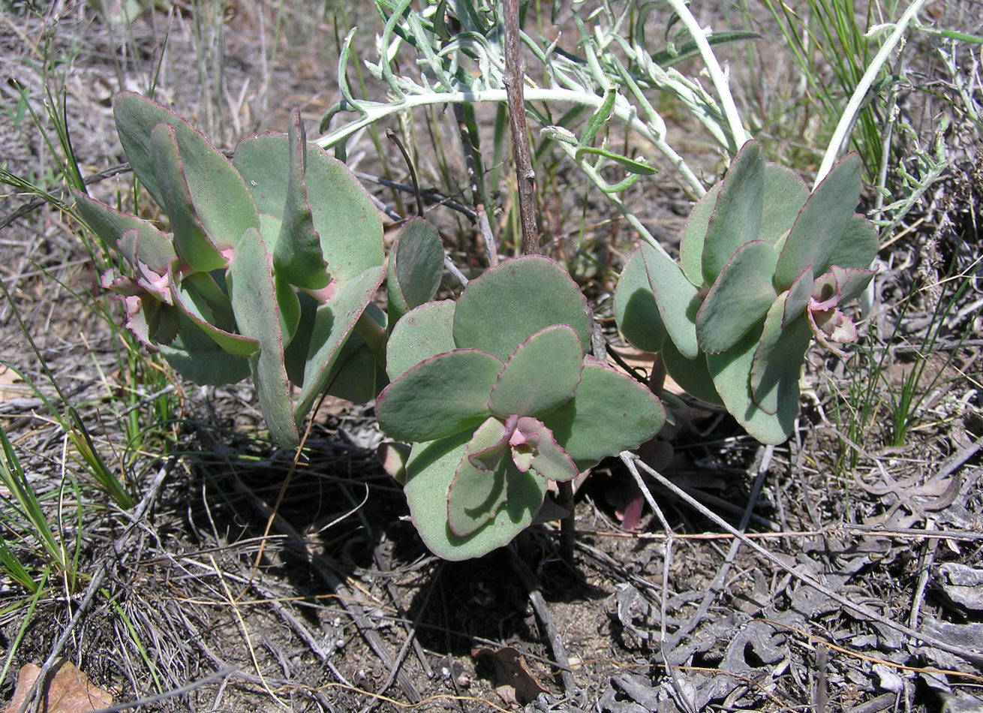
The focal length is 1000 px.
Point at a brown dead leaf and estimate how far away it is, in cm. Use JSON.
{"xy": [510, 675], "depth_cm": 27.7}
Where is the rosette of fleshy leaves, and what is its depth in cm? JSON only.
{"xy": [247, 260], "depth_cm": 22.7}
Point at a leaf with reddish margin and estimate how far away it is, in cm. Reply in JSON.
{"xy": [263, 330], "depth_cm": 22.4}
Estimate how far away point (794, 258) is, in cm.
23.3
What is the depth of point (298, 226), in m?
0.218
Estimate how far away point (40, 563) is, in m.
0.299
